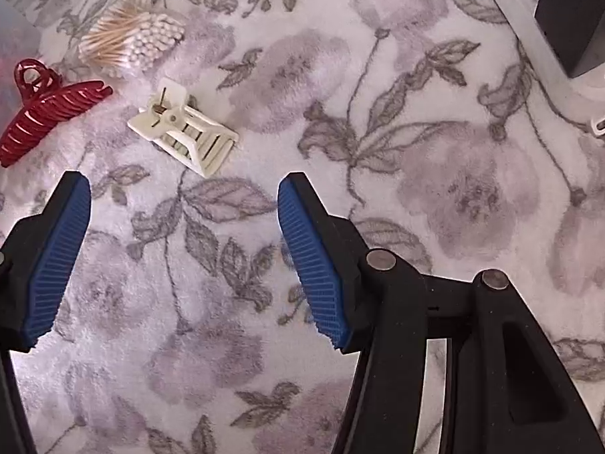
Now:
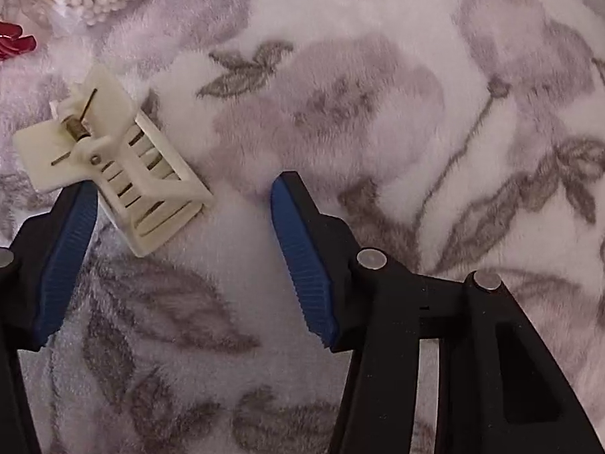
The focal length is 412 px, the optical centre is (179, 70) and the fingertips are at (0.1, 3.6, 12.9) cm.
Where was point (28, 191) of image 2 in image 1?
[130, 173]
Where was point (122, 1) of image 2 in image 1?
[160, 52]
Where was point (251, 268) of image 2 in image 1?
[267, 164]
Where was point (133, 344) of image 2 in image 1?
[214, 229]
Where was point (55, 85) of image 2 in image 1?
[131, 111]
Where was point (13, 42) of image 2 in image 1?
[99, 92]
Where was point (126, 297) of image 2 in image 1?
[204, 204]
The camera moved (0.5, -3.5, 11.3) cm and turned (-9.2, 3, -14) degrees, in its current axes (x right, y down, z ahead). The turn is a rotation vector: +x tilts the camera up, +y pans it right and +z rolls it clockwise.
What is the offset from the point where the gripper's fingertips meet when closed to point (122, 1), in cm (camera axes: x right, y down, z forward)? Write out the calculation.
Match in image 1: (160, 52)
Lens distortion: small
With the camera's turn undone = (160, 52) rotated by (9.2, -3, 14) degrees = (151, -22)
Shift in x = 151 - 122 = 29 px
Pixels from centre = 151 - 179 = -28 px
Depth = (focal length * move right - pixels from centre * move ahead) / shift = (412 * 0.5 - (-28) * 11.3) / 29 = (206 - (-316.4)) / 29 = 522.4 / 29 = 18.0 cm
Right of the camera = (x - centre x) * depth / focal length = (122 - 179) * 18.0 / 412 = -2.5 cm
Down from the camera = (y - centre y) * depth / focal length = (1 - 70) * 18.0 / 412 = -3.0 cm
From the fingertips = (right, down, depth) - fingertips = (-2.5, -3.0, 18.0) - (0.1, 3.6, 12.9) = (-2.6, -6.6, 5.1) cm
Between the fingers? no
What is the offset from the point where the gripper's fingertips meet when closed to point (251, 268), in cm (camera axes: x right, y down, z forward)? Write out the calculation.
Match in image 1: (267, 164)
Lens distortion: too large to triangulate
Depth ~ 11.1 cm
Right of the camera ~ 2.1 cm
Down from the camera ~ 5.9 cm
From the fingertips = (right, down, depth) - fingertips = (2.1, 5.9, 11.1) - (0.1, 3.6, 12.9) = (2.0, 2.3, -1.8) cm
Between the fingers? maybe
